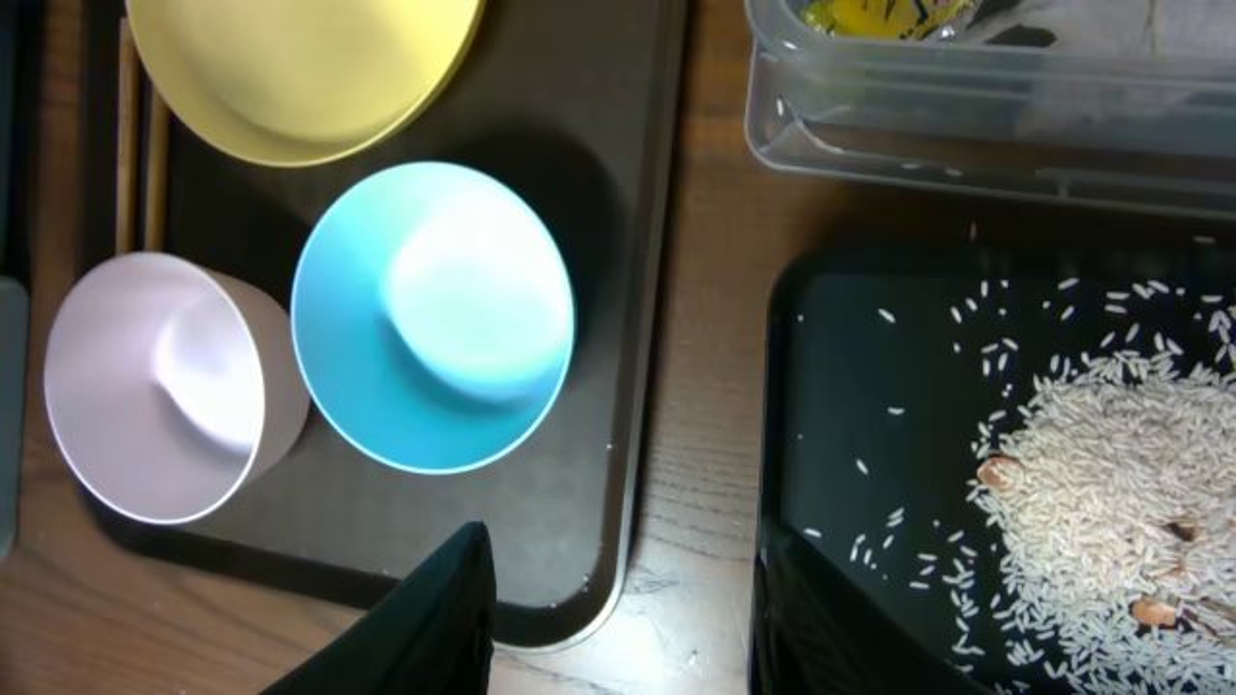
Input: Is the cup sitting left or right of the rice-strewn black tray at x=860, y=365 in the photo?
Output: left
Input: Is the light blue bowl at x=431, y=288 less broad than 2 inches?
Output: no
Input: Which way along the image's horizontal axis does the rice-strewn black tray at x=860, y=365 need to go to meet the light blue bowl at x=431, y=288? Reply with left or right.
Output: left
